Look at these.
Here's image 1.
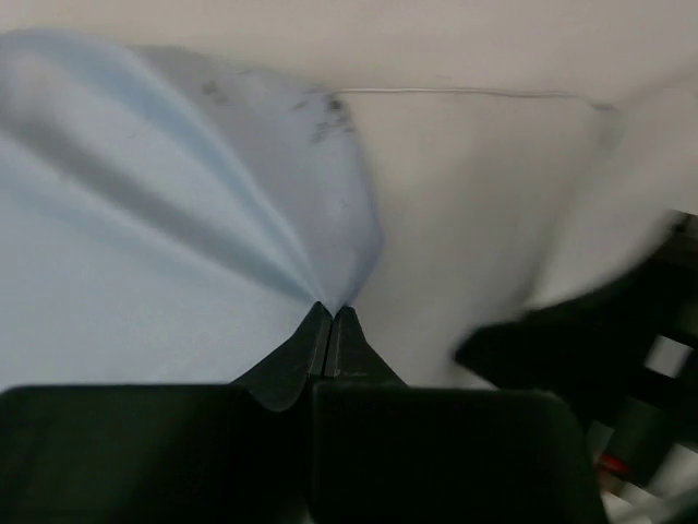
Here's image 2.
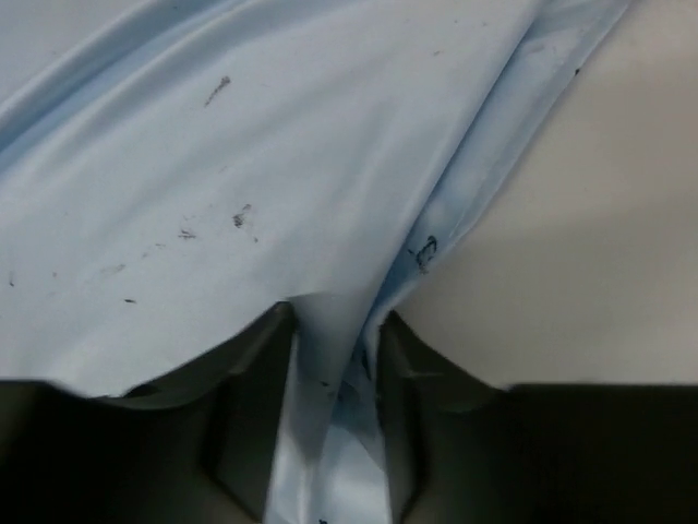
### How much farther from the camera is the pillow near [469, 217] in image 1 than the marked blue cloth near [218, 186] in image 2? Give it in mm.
108 mm

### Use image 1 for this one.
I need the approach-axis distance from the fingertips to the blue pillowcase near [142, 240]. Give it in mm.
approx. 89 mm

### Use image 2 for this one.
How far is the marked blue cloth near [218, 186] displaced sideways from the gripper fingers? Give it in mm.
46 mm to the left

